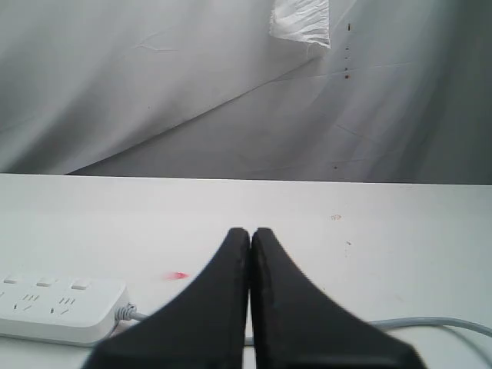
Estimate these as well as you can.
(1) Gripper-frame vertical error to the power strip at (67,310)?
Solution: 19.4 centimeters down
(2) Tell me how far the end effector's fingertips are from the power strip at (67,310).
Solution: 33.6 centimeters
